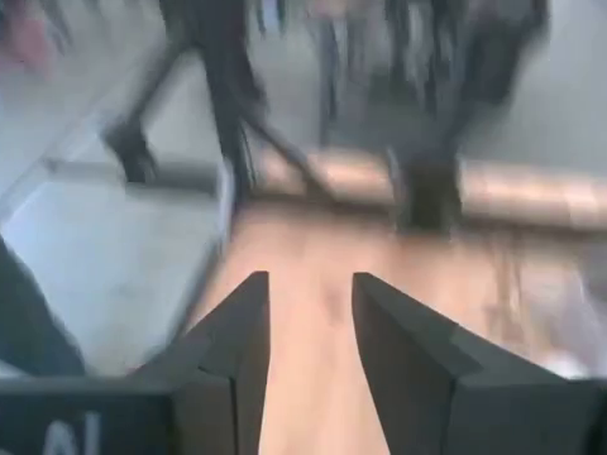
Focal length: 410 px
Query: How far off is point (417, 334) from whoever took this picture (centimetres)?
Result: 7.5cm.
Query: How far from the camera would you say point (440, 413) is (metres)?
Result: 0.067m.
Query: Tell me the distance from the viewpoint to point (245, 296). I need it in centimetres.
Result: 8.9cm.
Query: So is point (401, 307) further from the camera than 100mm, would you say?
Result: No.
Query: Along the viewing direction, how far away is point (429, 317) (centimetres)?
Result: 8.2cm.
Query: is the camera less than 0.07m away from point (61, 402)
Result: Yes.
